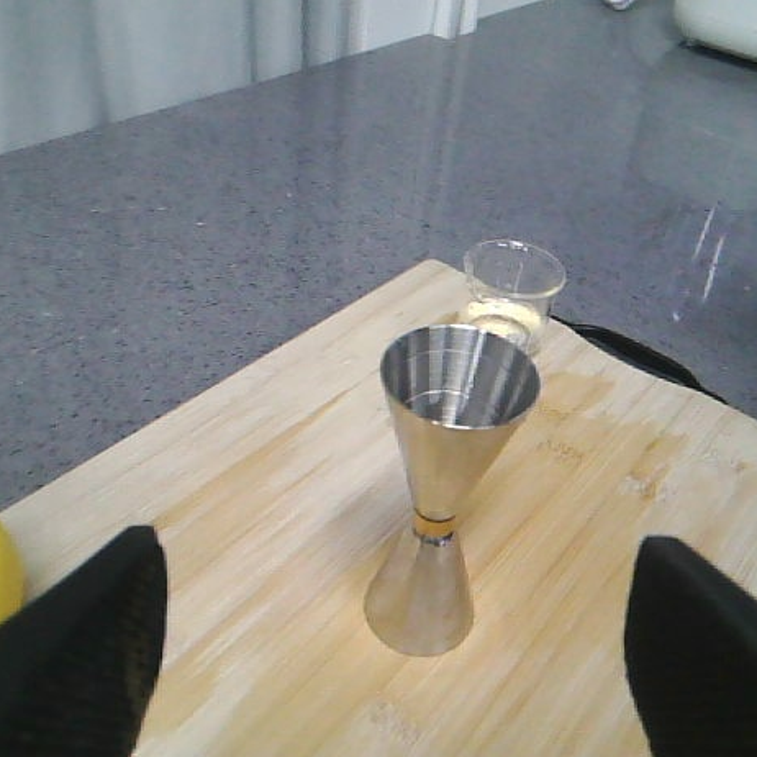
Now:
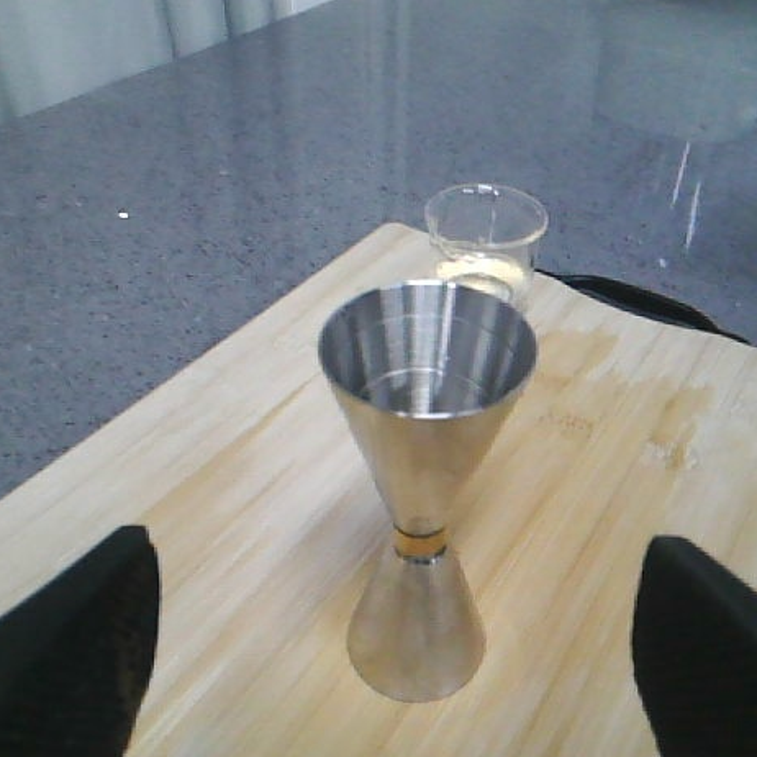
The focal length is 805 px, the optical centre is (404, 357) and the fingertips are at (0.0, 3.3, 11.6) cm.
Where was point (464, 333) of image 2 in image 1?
[487, 368]
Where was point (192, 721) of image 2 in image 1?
[239, 647]
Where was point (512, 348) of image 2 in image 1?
[522, 385]
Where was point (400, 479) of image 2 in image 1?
[426, 472]
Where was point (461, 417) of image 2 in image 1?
[478, 430]
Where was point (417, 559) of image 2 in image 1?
[429, 539]
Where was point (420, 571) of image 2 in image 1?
[431, 549]
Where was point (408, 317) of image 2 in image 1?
[447, 351]
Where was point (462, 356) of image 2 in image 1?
[484, 386]
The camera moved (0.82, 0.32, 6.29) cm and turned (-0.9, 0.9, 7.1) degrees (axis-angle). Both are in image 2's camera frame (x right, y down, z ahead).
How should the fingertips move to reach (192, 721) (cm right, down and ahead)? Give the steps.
Same point in image 1: (239, 647)
Lens distortion: small
Corrected for the turn = (239, 647) rotated by (0.9, -0.9, -7.1) degrees = (263, 653)
Shift in x = 263 - 192 = 71 px
Pixels from centre = 263 - 404 = -141 px
Depth = (focal length * move right - pixels from centre * move ahead) / shift = (805 * 0.82 - (-141) * 6.29) / 71 = (660.1 - (-886.89)) / 71 = 1546.99 / 71 = 21.8 cm
Right of the camera = (x - centre x) * depth / focal length = (192 - 404) * 21.8 / 805 = -5.7 cm
Down from the camera = (y - centre y) * depth / focal length = (721 - 357) * 21.8 / 805 = 9.9 cm
From the fingertips = (right, down, depth) - fingertips = (-5.7, 9.9, 21.8) - (0.0, 3.3, 11.6) = (-5.7, 6.6, 10.2) cm
Between the fingers? no
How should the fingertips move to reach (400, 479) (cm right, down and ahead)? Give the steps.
Same point in image 1: (426, 472)
Lens distortion: small
Corrected for the turn = (426, 472) rotated by (0.9, -0.9, -7.1) degrees = (427, 456)
Shift in x = 427 - 400 = 27 px
Pixels from centre = 427 - 404 = 23 px
Depth = (focal length * move right - pixels from centre * move ahead) / shift = (805 * 0.82 - 23 * 6.29) / 27 = (660.1 - 144.67) / 27 = 515.43 / 27 = 19.1 cm
Right of the camera = (x - centre x) * depth / focal length = (400 - 404) * 19.1 / 805 = -0.1 cm
Down from the camera = (y - centre y) * depth / focal length = (479 - 357) * 19.1 / 805 = 2.9 cm
From the fingertips = (right, down, depth) - fingertips = (-0.1, 2.9, 19.1) - (0.0, 3.3, 11.6) = (-0.1, -0.4, 7.5) cm
Between the fingers? no
